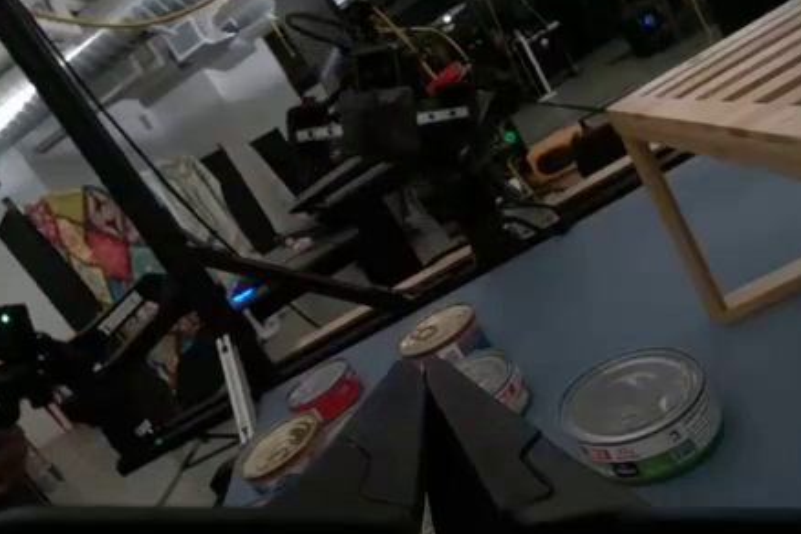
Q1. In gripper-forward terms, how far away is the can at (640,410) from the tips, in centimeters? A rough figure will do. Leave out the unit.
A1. 19

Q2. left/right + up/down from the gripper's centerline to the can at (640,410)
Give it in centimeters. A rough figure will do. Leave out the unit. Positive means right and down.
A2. +14, +13

